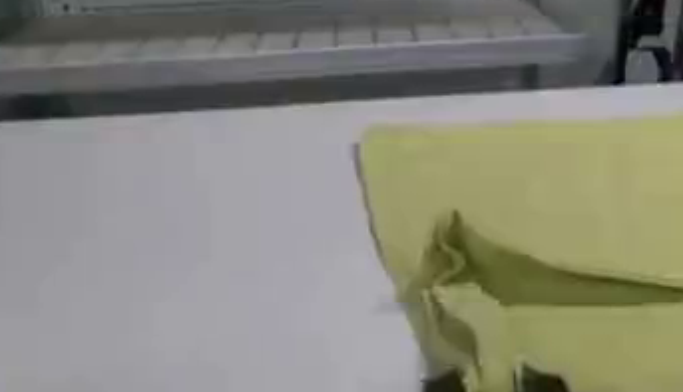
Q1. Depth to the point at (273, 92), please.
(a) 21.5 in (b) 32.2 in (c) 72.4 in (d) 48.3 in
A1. d

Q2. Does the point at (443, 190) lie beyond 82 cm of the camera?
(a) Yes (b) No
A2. b

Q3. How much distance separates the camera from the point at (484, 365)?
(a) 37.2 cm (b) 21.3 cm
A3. b

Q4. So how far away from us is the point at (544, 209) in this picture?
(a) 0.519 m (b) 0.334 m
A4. b

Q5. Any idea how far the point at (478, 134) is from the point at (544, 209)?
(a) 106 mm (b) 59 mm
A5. a

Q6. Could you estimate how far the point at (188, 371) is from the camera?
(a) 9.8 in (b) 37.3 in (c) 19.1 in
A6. a

